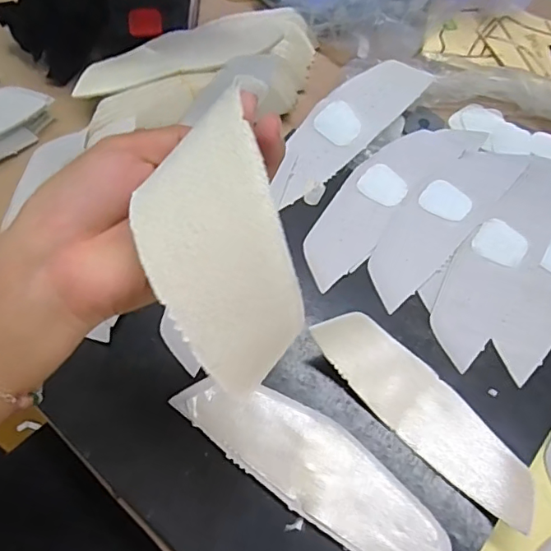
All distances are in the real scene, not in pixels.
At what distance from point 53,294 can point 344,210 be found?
10.53 inches

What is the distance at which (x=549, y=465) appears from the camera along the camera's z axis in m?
0.367

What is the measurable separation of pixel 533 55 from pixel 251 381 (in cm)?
48.1

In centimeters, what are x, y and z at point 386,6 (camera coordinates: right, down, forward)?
(11.0, -26.7, 50.9)

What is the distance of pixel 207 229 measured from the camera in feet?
0.569

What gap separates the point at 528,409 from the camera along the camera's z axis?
0.357 m

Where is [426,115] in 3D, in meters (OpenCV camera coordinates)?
(0.144, -0.153, 0.489)

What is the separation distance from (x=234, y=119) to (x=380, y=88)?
1.060 feet

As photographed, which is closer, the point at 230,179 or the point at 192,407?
the point at 230,179

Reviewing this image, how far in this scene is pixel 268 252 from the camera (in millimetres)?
175

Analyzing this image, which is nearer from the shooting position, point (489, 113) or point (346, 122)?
point (346, 122)

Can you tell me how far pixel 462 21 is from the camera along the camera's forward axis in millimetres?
525

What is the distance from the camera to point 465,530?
32.5cm

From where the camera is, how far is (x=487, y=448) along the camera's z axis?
339mm

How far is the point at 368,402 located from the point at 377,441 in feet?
0.088

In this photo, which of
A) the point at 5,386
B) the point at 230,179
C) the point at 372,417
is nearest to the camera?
the point at 230,179

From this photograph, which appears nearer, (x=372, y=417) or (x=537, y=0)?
(x=372, y=417)

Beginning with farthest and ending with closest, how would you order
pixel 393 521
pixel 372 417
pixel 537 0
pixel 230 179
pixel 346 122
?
pixel 537 0
pixel 346 122
pixel 372 417
pixel 393 521
pixel 230 179

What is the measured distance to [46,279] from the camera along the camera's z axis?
0.670 ft

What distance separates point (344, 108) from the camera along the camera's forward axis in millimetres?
443

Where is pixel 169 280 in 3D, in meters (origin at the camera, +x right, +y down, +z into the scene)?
(-0.037, 0.002, 0.178)

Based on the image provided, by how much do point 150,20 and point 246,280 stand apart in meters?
0.386

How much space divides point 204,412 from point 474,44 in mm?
441
